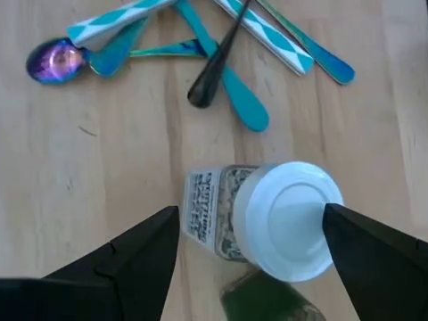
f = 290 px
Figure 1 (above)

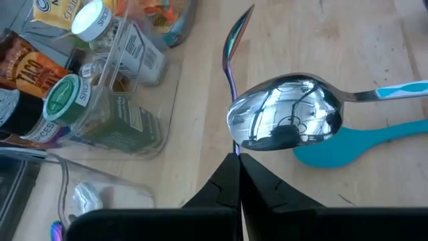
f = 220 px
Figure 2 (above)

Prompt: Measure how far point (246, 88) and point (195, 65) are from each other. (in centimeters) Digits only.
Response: 8.4

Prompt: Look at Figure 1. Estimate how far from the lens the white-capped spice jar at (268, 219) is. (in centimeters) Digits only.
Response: 10.3

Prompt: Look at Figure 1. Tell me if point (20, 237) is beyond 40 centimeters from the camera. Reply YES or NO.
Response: NO.

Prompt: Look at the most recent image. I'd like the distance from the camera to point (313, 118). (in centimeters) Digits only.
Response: 10.2

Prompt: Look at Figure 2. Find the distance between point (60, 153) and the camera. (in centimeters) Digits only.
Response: 34.3

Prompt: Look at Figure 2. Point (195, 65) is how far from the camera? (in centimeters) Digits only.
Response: 28.4

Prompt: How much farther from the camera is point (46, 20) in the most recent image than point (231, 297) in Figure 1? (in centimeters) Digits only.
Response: 11.5

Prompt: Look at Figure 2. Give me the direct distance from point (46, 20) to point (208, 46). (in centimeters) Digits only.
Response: 23.4

